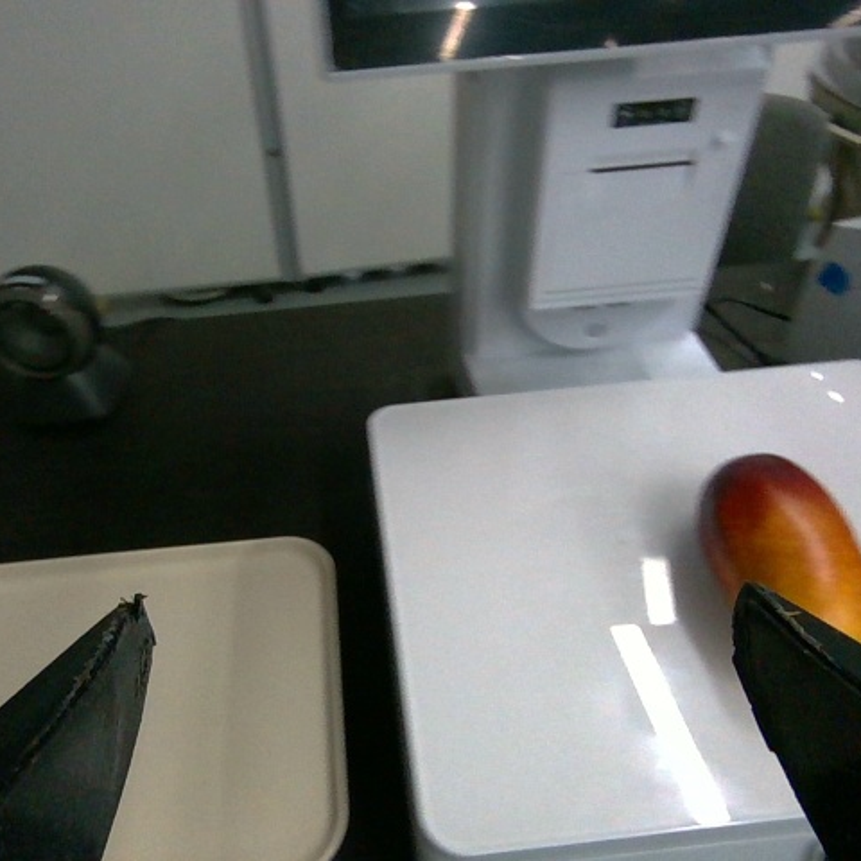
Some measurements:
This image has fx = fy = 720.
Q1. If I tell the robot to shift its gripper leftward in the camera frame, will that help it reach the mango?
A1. No.

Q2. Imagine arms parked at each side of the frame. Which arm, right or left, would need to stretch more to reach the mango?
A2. Left.

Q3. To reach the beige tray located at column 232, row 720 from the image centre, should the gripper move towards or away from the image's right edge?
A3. Away from.

